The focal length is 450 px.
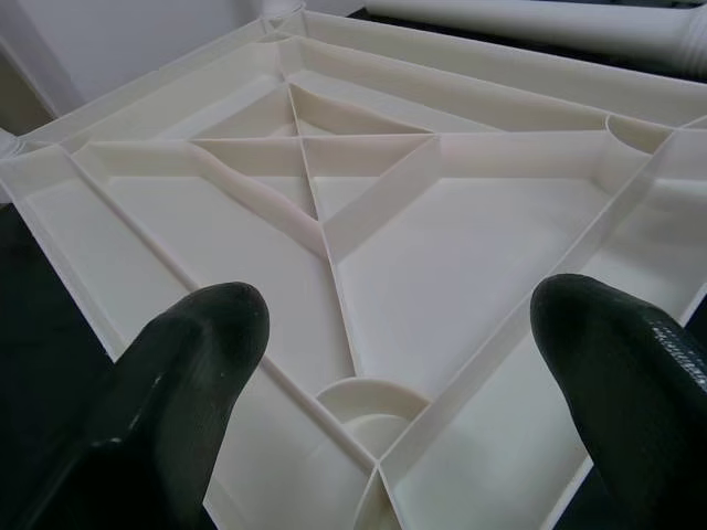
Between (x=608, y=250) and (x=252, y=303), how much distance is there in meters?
0.15

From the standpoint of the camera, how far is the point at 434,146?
0.748 feet

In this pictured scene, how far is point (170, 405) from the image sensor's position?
61 mm

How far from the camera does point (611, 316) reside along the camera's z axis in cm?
7.5

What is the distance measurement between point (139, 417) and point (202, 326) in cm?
2.0

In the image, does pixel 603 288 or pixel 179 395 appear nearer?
pixel 179 395

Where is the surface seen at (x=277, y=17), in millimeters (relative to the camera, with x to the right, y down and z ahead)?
(-65, -199, 365)

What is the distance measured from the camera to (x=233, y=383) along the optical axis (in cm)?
8.7

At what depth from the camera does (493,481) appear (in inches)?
5.12

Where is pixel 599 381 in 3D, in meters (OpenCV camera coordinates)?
(0.043, 0.021, 0.080)

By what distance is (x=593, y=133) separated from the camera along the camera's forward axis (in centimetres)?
20.4

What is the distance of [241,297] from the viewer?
0.09 metres

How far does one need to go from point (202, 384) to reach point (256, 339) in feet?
0.08

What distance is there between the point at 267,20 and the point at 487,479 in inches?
14.42

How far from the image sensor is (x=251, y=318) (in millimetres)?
94

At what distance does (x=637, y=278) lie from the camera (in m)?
0.17

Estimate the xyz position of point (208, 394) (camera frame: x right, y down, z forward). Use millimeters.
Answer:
(-25, 22, 74)

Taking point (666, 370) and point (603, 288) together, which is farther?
point (603, 288)

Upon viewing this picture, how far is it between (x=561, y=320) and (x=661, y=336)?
2.3 centimetres
